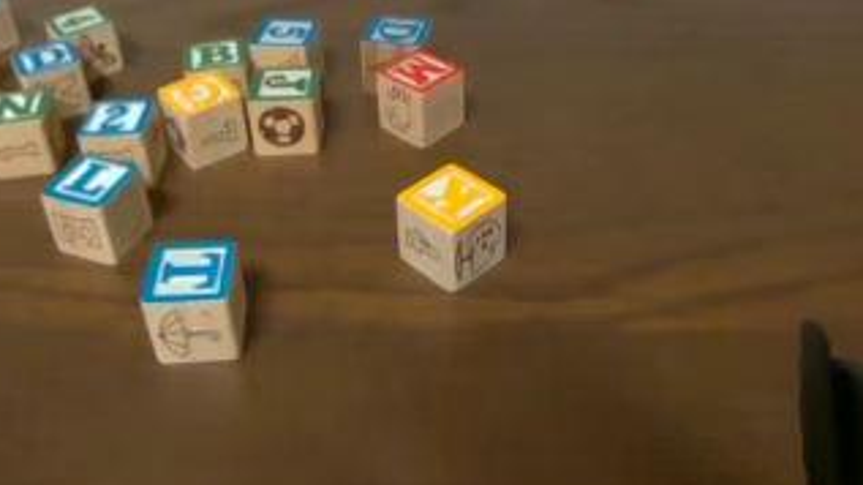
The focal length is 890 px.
<question>Please work out how wide the cube near <96, 194> is. Reply in plain English.</question>
<answer>It's about 4.1 cm across.</answer>
<question>Tell me the distance from the viewpoint to the yellow block near <453, 194>. Reply in plain English.</question>
<answer>Roughly 33.0 cm.</answer>
